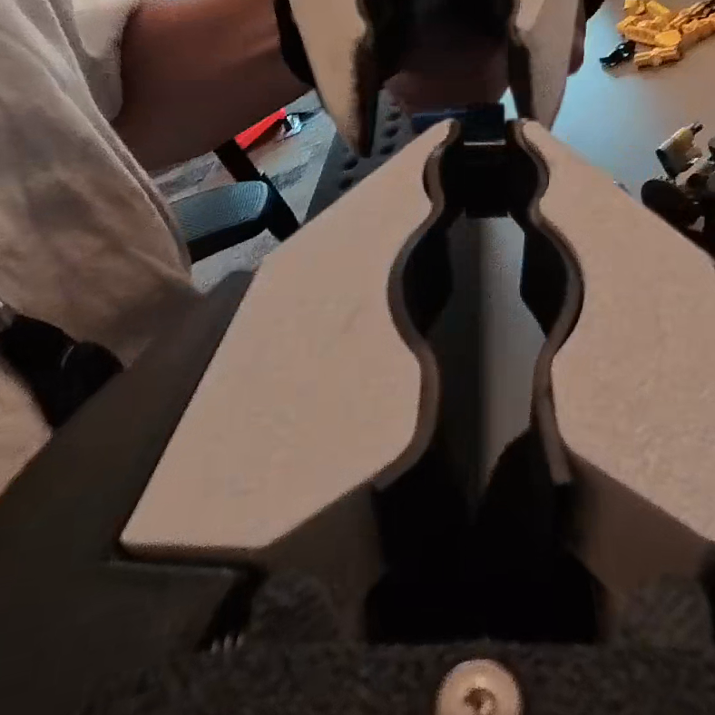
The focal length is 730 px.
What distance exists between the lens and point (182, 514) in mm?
75

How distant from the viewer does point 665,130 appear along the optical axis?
12.50 inches

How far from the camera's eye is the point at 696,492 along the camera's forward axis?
0.220ft

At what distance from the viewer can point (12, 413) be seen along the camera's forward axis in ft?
0.775

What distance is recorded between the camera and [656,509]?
67mm

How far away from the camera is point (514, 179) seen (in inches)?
4.74

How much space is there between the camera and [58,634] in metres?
0.069
